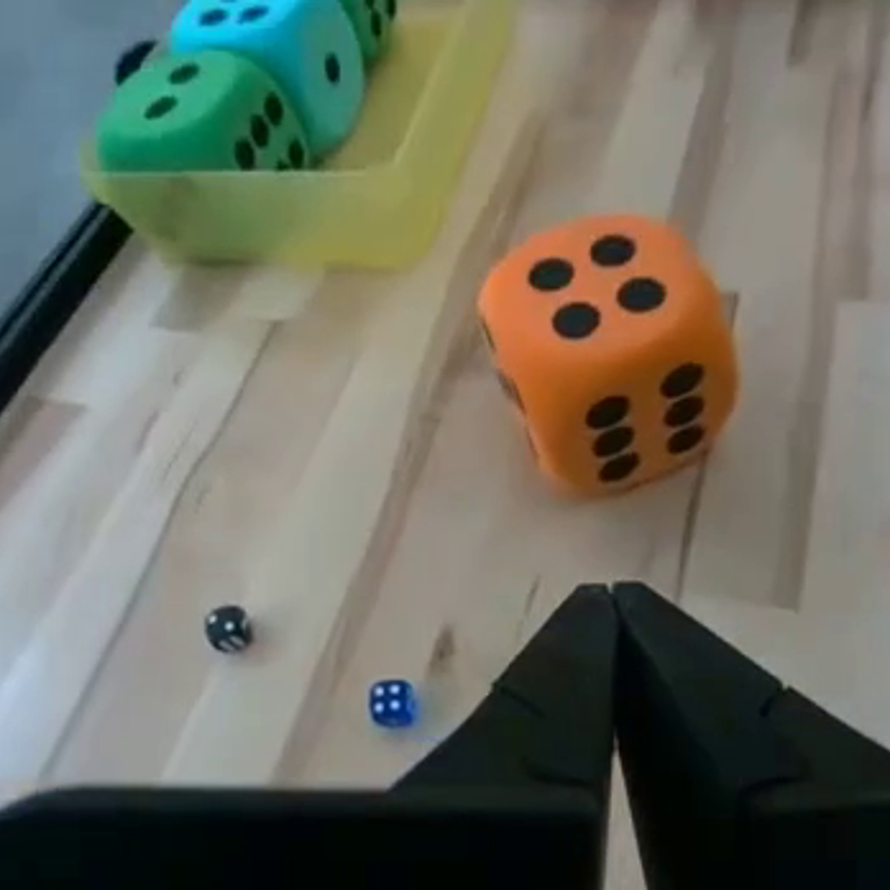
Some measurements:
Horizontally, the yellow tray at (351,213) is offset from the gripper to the left.
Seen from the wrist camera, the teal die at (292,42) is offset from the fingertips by 14.1cm to the left.
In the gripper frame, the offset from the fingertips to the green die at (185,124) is 18.2cm to the left, 7.6cm up and 33.5cm forward.
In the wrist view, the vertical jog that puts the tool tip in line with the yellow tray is 3.4cm up.
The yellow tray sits 40.9cm from the camera.
